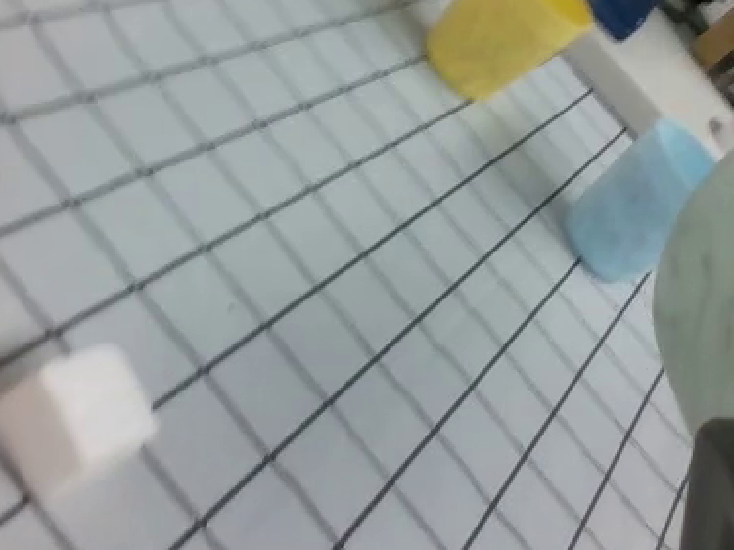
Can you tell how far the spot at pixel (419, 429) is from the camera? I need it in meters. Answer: Estimated at 0.553m.
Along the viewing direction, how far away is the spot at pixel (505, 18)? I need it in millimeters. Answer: Maybe 813mm.
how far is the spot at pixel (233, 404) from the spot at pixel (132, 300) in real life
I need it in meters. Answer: I get 0.058m.
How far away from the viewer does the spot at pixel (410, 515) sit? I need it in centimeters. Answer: The spot at pixel (410, 515) sits about 50.9cm away.
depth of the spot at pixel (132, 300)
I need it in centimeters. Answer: About 47.0cm from the camera.
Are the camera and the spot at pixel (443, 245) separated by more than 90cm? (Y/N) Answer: N
